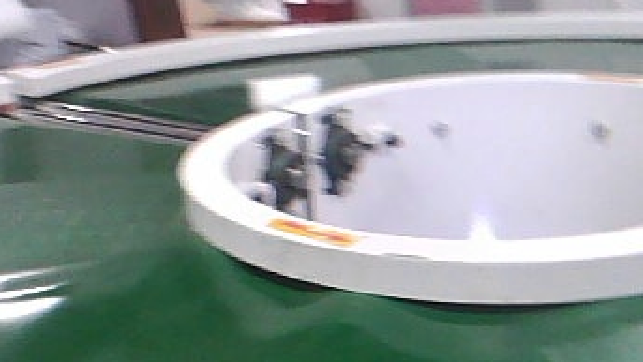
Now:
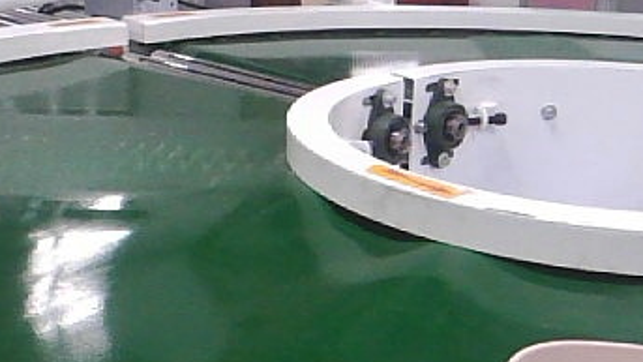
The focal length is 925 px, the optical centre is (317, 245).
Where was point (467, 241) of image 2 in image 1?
[370, 287]
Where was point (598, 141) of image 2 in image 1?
[490, 152]
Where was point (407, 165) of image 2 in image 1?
[310, 201]
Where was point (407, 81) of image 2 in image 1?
[300, 116]
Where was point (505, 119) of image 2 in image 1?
[399, 141]
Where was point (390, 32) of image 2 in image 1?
[279, 58]
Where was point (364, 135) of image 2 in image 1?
[264, 176]
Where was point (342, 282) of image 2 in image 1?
[254, 345]
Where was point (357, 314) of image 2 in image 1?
out of view
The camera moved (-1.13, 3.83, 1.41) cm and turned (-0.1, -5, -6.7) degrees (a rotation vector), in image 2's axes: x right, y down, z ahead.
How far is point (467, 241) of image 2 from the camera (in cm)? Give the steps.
In image 1: (370, 287)
Lens distortion: small
With the camera's turn undone = (370, 287) rotated by (0.1, 5, 6.7) degrees = (446, 296)
Parallax in y = 296 - 241 = 55 px
Pixels from centre = 296 - 245 = 51 px
Depth = (focal length · move down - pixels from centre · move ahead) / parallax = (925 · 3.83 - 51 · 1.41) / 55 = (3542.75 - 71.91) / 55 = 3470.84 / 55 = 63.1 cm
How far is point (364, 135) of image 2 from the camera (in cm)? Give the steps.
In image 1: (264, 176)
Lens distortion: small
With the camera's turn undone = (264, 176) rotated by (0.1, 5, 6.7) degrees = (353, 173)
Parallax in y = 173 - 135 = 38 px
Pixels from centre = 173 - 245 = -72 px
Depth = (focal length · move down - pixels from centre · move ahead) / parallax = (925 · 3.83 - (-72) · 1.41) / 38 = (3542.75 - (-101.52)) / 38 = 3644.27 / 38 = 95.9 cm
